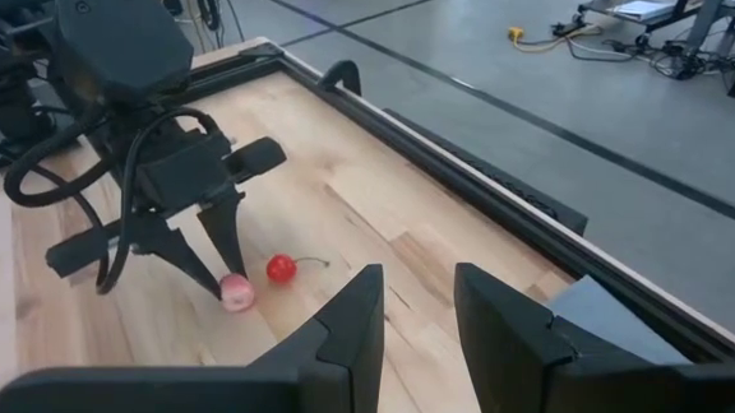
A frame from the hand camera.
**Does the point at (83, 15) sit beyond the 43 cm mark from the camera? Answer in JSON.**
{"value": false}

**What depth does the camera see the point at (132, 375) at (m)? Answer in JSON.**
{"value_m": 0.036}

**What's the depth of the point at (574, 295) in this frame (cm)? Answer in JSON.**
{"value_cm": 30.7}

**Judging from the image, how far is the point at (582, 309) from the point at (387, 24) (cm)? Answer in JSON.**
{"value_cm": 337.3}

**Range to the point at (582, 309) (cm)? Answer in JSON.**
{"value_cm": 29.8}

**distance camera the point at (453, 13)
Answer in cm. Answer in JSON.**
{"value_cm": 337.6}

